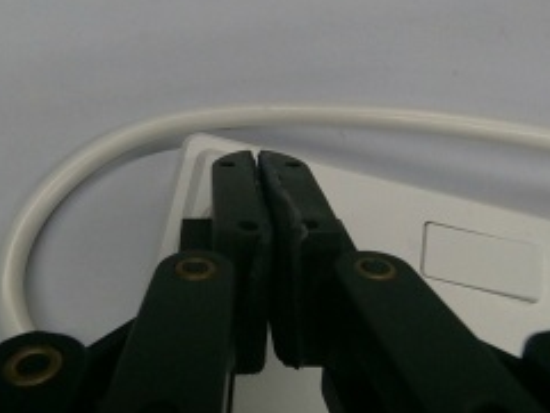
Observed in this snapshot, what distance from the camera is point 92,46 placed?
0.149m

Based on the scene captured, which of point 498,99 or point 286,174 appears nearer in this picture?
point 286,174

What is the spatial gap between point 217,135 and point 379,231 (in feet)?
0.184

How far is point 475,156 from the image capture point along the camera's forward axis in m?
0.166

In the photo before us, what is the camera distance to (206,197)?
100 mm

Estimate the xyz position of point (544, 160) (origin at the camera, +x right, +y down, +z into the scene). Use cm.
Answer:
(8.7, -1.5, 17.0)

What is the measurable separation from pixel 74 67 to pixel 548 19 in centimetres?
16.9

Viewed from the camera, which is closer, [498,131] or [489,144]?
[498,131]

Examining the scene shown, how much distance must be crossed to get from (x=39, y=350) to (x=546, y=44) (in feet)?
0.633

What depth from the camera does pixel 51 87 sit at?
143mm

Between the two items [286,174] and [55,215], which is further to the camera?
[55,215]

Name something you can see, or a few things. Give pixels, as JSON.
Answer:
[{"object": "cable", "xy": [81, 160]}]

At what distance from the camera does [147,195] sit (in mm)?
140

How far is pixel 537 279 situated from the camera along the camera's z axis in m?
0.128

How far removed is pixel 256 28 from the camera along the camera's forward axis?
16.3 centimetres

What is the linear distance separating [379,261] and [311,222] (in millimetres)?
12

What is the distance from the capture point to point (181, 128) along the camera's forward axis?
141 millimetres

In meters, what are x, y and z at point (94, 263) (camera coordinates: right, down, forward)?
(-0.049, 0.016, 0.132)
